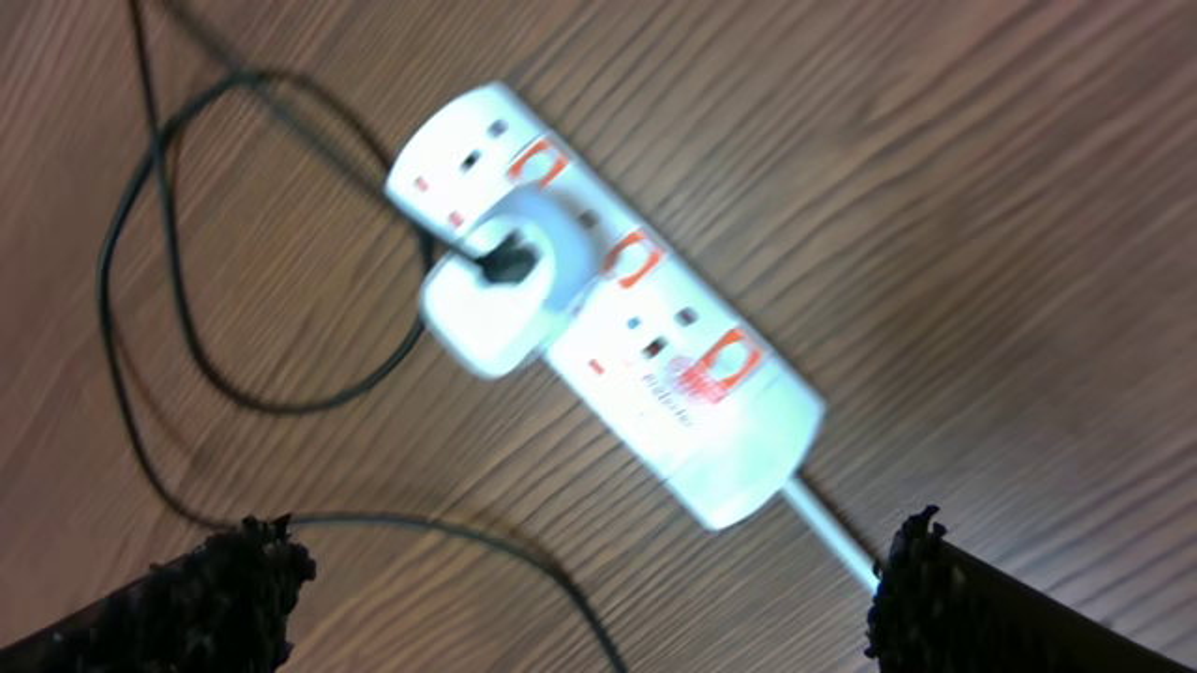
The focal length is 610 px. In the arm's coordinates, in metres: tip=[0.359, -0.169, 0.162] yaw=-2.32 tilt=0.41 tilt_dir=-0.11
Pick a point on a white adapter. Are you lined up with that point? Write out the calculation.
White adapter: pixel (496, 300)
Going straight down, the gripper lands at: (691, 388)
Offset right in the image ≈ -0.067 m
Offset up in the image ≈ 0.034 m
Image right, in the arm's axes = (cos(yaw), sin(yaw)) = (cos(-2.32), sin(-2.32)) = (-0.681, -0.732)
Image up, in the arm's axes = (-sin(yaw), cos(yaw)) = (0.732, -0.681)
Move = offset right × image right + offset up × image up = -0.067 × (-0.681, -0.732) + 0.034 × (0.732, -0.681) = (0.071, 0.026) m
Target = tip + move = (0.359, -0.169) + (0.071, 0.026) = (0.430, -0.143) m
Distance to move = √(0.071² + 0.026²) = 0.076 m
Lined up (within 0.02 m)? 0.076 ≥ 0.02, so no
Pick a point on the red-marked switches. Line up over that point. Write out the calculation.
Red-marked switches: pixel (627, 253)
Going straight down, the gripper lands at: (691, 388)
Offset right in the image ≈ -0.027 m
Offset up in the image ≈ 0.053 m
Image right, in the arm's axes = (cos(yaw), sin(yaw)) = (cos(-2.32), sin(-2.32)) = (-0.681, -0.732)
Image up, in the arm's axes = (-sin(yaw), cos(yaw)) = (0.732, -0.681)
Move = offset right × image right + offset up × image up = -0.027 × (-0.681, -0.732) + 0.053 × (0.732, -0.681) = (0.057, -0.016) m
Target = tip + move = (0.359, -0.169) + (0.057, -0.016) = (0.416, -0.185) m
Distance to move = √(0.057² + (-0.016)²) = 0.059 m
Lined up before moving (within 0.02 m)? 0.059 ≥ 0.02, so no
